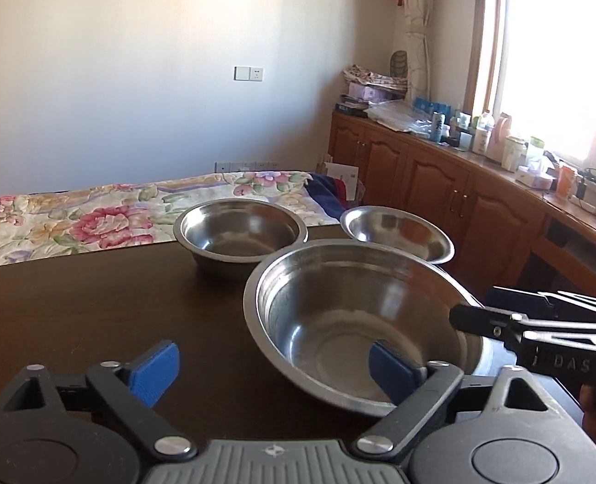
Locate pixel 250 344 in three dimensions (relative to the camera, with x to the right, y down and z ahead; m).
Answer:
(-0.036, 0.077, 0.249)

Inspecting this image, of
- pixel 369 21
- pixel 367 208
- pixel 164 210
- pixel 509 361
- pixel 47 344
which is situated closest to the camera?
pixel 47 344

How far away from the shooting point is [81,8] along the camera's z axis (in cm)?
121.4

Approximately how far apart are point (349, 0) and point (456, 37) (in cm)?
71.8

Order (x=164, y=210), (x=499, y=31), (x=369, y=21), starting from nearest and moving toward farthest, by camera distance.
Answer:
(x=164, y=210) < (x=499, y=31) < (x=369, y=21)

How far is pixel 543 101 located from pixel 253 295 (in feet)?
5.889

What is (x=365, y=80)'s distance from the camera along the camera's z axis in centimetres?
183.3

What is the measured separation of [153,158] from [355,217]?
1.733 m

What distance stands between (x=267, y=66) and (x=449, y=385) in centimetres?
205.7

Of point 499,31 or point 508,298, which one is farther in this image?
point 499,31

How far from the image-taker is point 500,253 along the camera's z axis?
3.700ft

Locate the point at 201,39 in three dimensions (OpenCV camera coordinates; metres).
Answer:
(-0.505, -1.126, 1.599)

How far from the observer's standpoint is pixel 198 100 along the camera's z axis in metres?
1.764

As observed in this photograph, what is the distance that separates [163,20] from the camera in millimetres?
1459

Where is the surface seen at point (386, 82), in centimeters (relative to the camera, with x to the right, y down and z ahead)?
(53.1, -94.6, 182.7)

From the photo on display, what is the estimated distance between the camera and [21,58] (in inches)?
46.39

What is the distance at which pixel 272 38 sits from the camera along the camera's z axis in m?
1.747

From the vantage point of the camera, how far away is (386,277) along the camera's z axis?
0.925ft

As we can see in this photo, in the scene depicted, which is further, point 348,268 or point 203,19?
point 203,19

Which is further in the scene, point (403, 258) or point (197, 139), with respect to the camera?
point (197, 139)

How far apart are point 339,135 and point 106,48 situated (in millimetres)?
1482

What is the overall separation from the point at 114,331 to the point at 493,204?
1291mm

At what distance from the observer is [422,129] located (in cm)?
155.3
